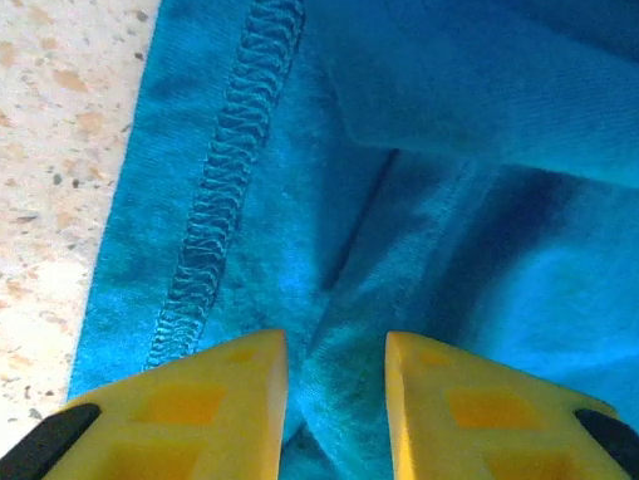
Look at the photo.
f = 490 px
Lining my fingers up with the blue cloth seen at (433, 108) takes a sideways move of fifteen millimetres right.
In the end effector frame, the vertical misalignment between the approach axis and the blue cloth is forty-seven millimetres up.
